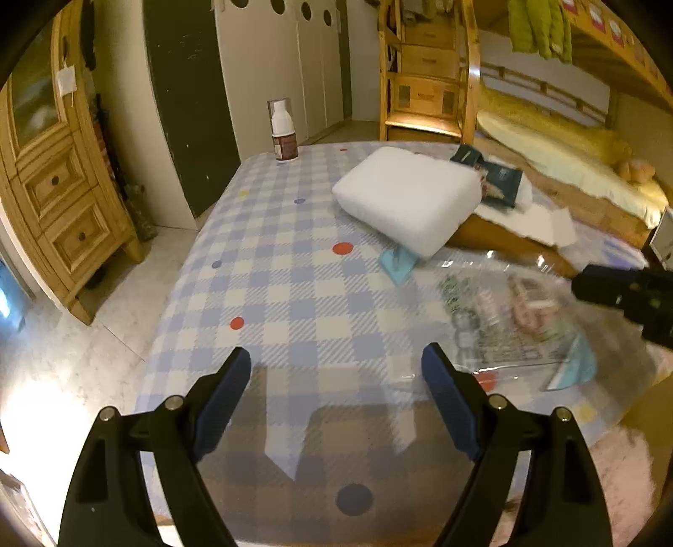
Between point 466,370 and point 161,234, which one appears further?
point 161,234

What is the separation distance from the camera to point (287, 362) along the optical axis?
12.8cm

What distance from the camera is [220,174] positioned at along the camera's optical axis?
1.019 metres

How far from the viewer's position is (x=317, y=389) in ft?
0.382

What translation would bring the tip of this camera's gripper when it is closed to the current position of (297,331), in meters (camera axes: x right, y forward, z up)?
(-0.021, 0.011, 0.009)

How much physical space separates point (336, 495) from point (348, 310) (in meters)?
0.099

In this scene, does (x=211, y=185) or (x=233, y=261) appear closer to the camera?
(x=233, y=261)

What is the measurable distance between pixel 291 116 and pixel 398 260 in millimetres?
273

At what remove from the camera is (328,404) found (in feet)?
0.365

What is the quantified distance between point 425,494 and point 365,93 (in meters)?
2.876

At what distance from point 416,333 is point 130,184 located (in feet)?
4.453

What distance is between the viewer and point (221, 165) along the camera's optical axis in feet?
3.300

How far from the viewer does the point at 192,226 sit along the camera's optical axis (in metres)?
1.006

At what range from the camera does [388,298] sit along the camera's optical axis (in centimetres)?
15.3

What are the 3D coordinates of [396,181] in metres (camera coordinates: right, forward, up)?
(0.043, 0.170, 0.073)

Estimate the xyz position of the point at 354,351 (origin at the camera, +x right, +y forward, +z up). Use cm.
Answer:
(1.0, 13.0, -3.4)

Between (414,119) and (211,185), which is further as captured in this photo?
(414,119)

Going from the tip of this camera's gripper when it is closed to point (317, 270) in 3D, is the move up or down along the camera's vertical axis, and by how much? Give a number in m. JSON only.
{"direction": "up", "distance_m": 0.044}

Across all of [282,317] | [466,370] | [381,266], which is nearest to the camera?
[466,370]

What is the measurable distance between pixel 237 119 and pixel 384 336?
128.0 centimetres

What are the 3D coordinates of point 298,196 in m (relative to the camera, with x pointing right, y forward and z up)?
(-0.039, 0.254, 0.091)

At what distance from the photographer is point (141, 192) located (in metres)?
0.898

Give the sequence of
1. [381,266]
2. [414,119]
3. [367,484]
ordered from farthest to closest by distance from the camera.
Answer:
[414,119] → [381,266] → [367,484]

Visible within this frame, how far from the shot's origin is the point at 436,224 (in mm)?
146

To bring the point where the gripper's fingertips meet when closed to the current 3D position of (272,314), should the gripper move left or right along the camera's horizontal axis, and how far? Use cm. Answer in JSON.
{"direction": "left", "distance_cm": 3.7}

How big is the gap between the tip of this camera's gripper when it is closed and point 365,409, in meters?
0.034

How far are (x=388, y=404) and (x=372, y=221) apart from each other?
4.86 inches
